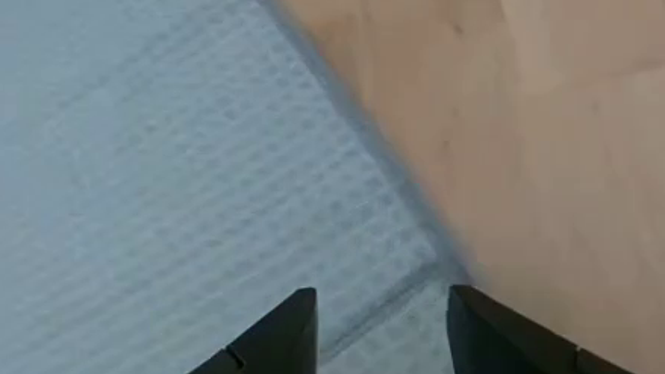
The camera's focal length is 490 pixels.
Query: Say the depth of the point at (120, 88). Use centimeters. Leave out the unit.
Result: 20.3
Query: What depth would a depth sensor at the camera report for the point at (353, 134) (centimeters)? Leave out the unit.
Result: 17.3
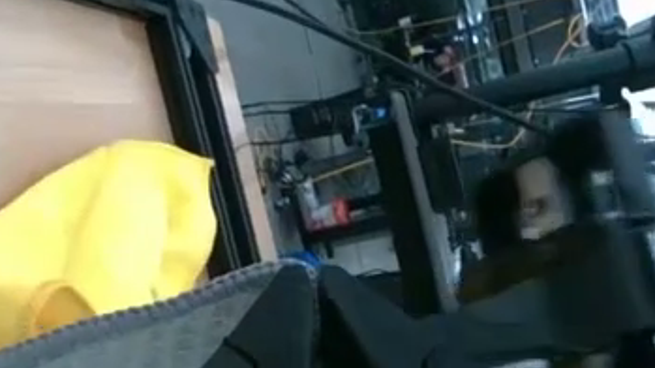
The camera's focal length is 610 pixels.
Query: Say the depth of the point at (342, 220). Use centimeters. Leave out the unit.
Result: 334.3
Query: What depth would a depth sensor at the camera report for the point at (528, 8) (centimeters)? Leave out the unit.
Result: 426.2
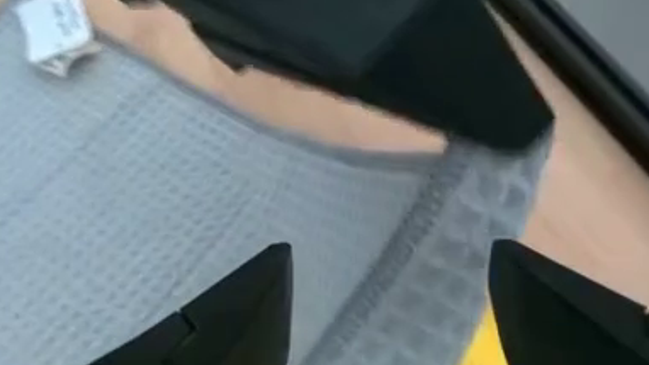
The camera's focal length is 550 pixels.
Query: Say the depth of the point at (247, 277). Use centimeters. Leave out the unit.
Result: 8.7
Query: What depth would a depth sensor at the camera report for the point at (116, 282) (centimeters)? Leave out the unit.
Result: 25.8
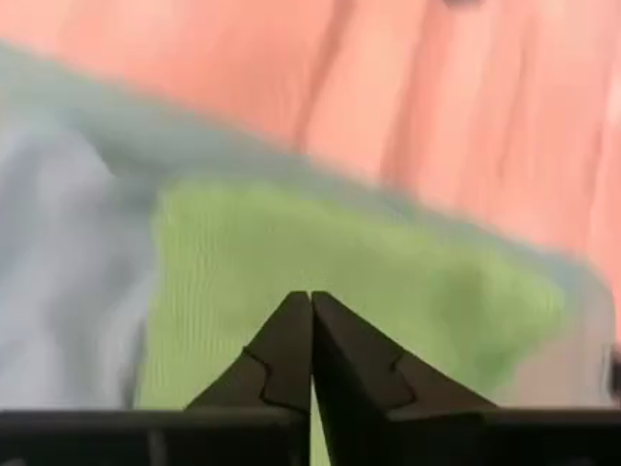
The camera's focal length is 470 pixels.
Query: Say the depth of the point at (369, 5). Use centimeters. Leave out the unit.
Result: 24.9
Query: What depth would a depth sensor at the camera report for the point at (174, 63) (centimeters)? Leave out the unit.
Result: 20.4
